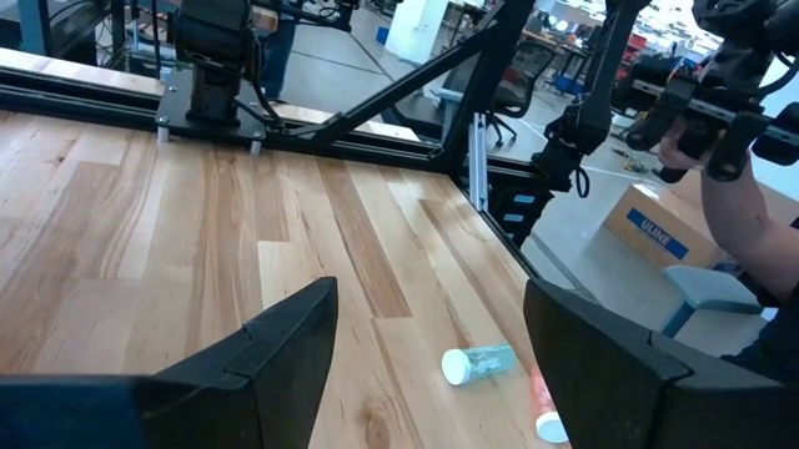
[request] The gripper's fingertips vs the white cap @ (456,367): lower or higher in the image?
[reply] Higher.
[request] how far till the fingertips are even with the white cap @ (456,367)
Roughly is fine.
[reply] Approximately 17 centimetres.
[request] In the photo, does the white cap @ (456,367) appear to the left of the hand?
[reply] No.
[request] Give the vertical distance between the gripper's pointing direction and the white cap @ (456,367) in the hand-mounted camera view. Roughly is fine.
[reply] Down: 16 centimetres.
